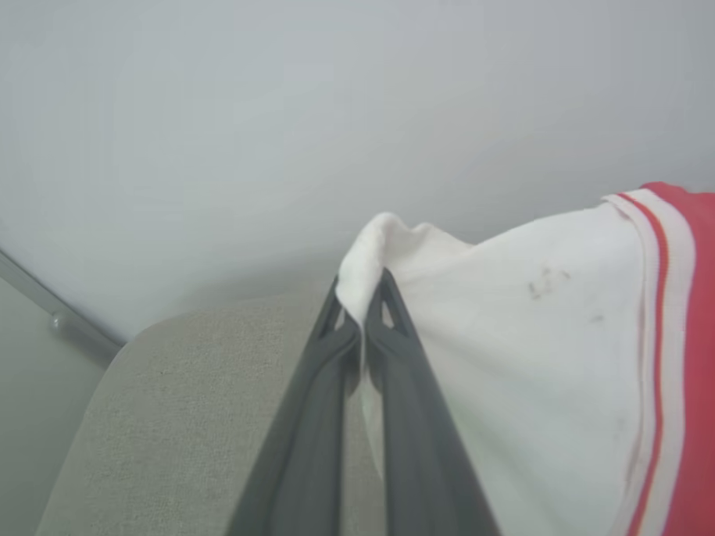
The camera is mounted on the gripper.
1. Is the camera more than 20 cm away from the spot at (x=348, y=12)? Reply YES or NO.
YES
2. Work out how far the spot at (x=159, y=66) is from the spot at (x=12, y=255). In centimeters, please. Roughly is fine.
Straight line: 41 cm.
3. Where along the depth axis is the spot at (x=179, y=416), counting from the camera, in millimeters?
Around 372 mm.
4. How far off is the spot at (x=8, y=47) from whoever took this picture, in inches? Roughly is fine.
It's 16 in away.
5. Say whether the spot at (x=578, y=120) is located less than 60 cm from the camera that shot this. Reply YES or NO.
YES
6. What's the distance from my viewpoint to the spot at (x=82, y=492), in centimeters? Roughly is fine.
I'd say 34 cm.
